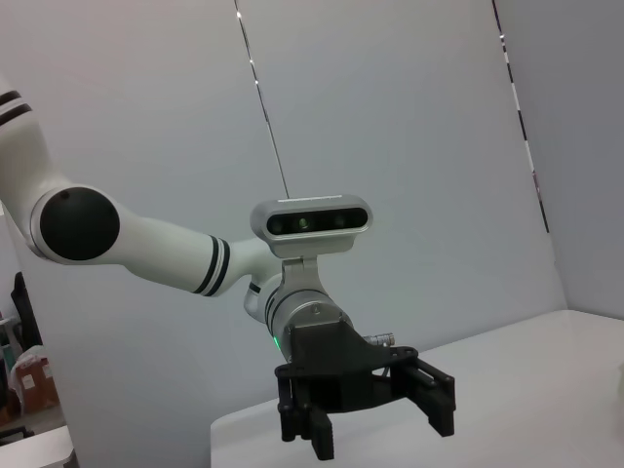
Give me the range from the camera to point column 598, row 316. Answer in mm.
909 millimetres
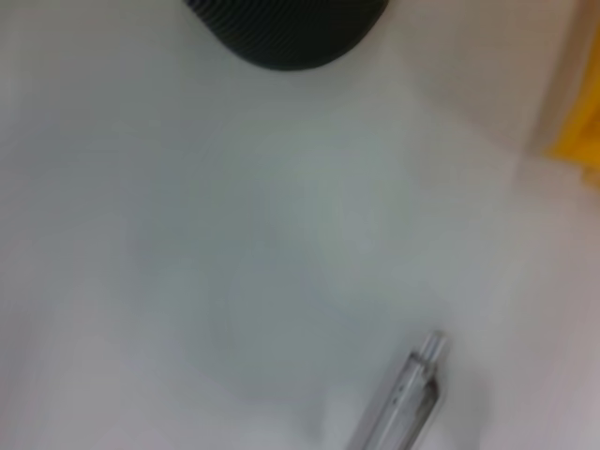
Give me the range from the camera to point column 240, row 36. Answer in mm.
191 millimetres
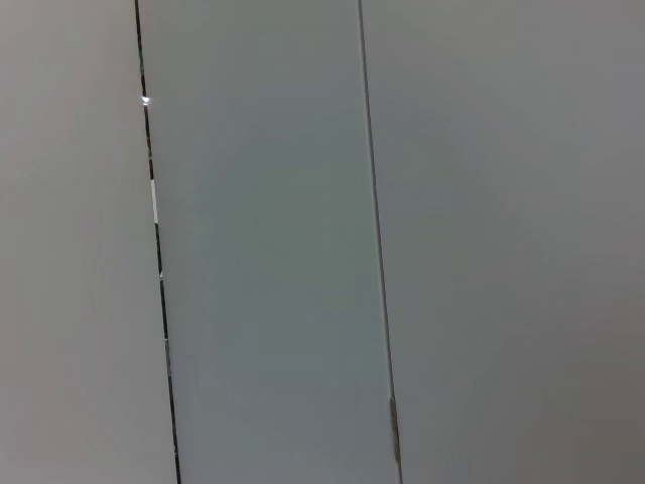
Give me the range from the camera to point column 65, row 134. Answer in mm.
698 millimetres
